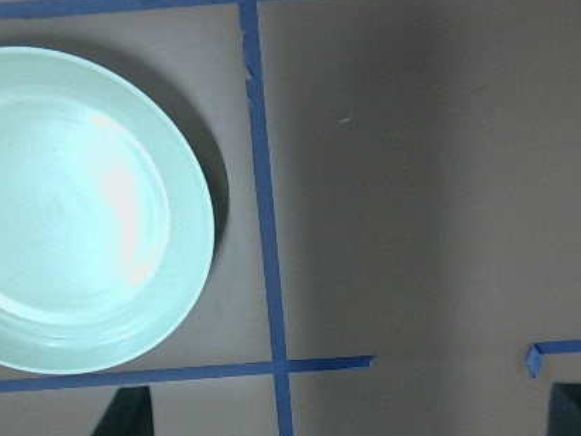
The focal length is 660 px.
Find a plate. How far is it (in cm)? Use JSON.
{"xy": [40, 208], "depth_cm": 39.1}
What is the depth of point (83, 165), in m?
0.382
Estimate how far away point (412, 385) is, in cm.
44.8
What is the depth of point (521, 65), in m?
0.370
